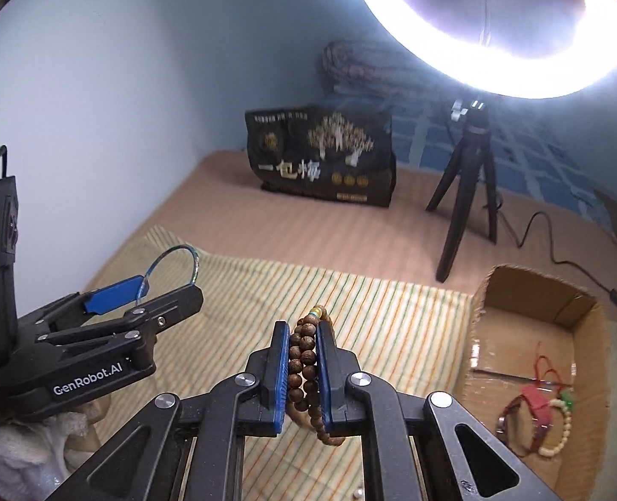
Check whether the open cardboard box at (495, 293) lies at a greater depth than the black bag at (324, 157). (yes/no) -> No.
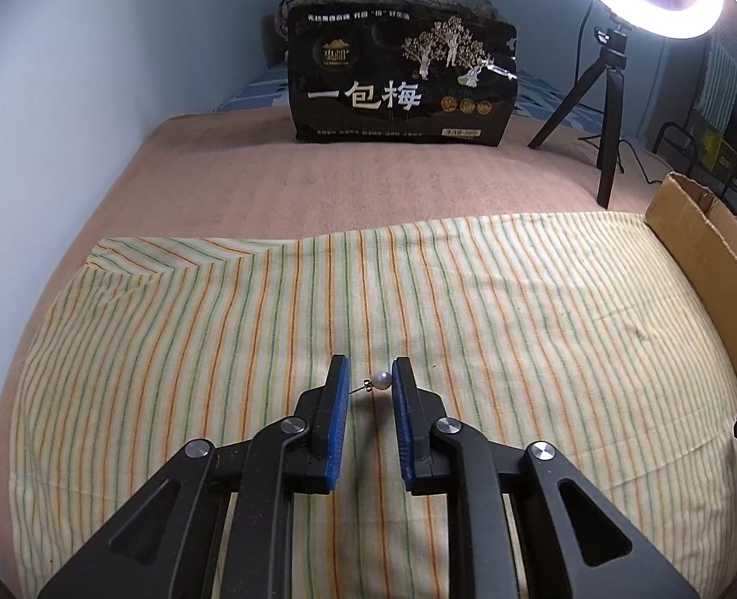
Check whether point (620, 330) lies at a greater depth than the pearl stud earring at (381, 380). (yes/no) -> Yes.
